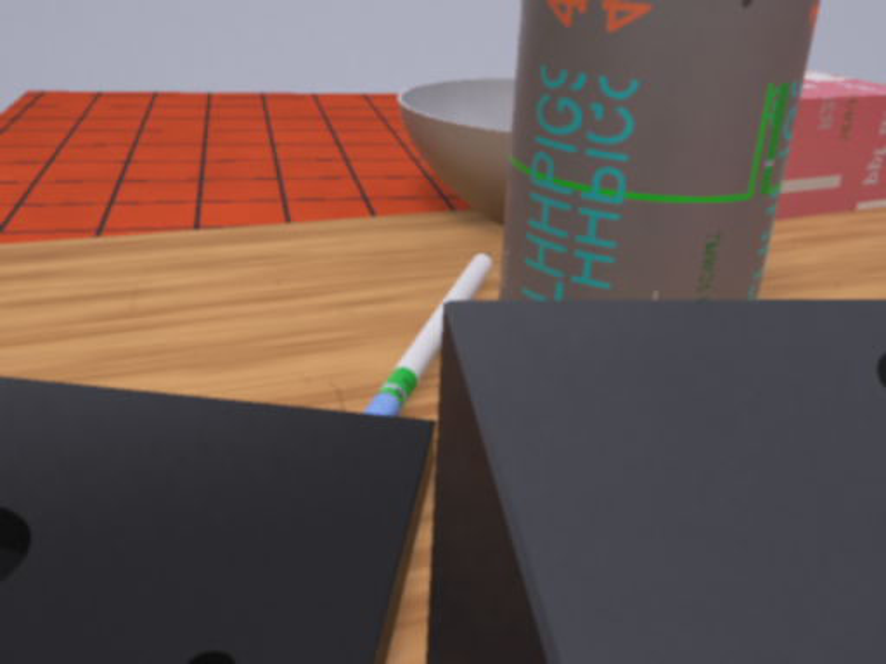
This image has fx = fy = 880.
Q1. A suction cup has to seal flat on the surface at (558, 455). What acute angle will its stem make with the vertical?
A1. 0 degrees

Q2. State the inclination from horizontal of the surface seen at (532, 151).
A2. 90 degrees

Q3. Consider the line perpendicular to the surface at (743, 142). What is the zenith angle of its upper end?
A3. 90 degrees

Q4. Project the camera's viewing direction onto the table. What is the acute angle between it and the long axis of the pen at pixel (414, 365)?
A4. 14 degrees

